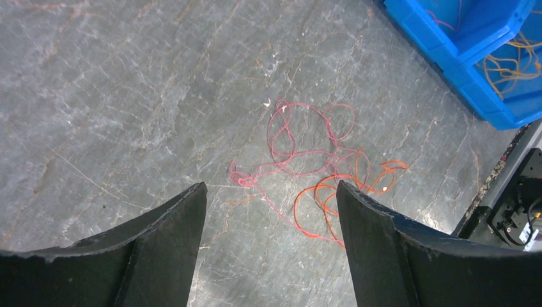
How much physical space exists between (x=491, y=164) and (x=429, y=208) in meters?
0.17

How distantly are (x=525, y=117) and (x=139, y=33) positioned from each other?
0.59 m

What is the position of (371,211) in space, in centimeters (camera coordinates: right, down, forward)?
(3.5, 2.1, 10.0)

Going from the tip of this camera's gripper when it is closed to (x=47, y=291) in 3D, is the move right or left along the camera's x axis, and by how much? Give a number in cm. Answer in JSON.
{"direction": "left", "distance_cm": 3.9}

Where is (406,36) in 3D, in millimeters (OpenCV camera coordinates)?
(226, -202, 471)

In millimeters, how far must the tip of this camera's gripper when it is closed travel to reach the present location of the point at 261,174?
225

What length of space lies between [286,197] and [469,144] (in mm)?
364

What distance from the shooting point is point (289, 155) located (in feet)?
1.27

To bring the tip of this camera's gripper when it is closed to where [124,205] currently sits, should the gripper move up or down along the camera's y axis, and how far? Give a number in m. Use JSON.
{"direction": "down", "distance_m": 0.041}

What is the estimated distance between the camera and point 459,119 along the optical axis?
492 mm

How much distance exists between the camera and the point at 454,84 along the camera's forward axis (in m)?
0.48

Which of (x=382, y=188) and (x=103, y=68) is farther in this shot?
(x=382, y=188)

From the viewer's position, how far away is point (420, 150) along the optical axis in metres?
0.46

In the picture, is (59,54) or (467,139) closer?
(59,54)

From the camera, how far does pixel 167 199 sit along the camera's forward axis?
13.17 inches

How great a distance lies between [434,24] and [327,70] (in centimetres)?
18.0

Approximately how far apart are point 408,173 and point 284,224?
0.743ft

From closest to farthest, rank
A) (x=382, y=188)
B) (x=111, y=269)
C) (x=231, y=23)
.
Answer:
1. (x=111, y=269)
2. (x=231, y=23)
3. (x=382, y=188)

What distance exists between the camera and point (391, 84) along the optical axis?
1.483 feet

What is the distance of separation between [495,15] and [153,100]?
20.74 inches

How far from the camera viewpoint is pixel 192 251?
12.2 centimetres

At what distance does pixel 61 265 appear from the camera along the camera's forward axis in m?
0.05

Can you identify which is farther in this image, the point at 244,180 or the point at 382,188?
the point at 382,188

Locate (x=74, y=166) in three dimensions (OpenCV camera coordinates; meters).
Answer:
(-0.227, 0.015, 0.308)

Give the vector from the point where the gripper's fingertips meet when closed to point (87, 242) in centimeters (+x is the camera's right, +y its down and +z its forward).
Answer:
(-5.0, 0.5, -7.3)

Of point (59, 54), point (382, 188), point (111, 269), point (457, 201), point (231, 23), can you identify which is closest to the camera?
point (111, 269)

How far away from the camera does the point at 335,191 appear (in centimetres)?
40.4
